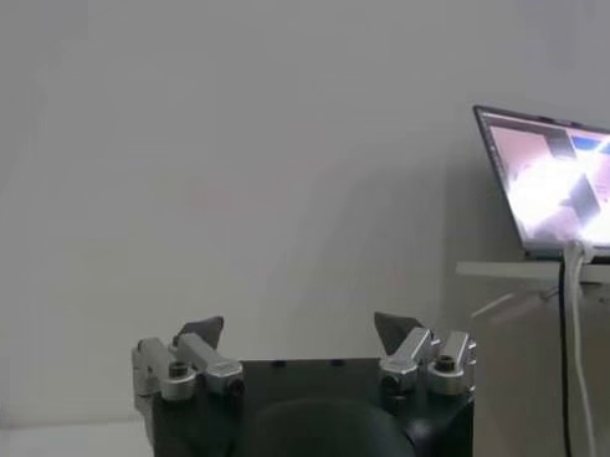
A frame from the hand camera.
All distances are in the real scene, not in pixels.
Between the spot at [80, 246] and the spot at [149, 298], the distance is 4.4 inches.
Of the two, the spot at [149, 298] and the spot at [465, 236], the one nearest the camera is the spot at [149, 298].
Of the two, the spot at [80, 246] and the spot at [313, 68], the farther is the spot at [313, 68].
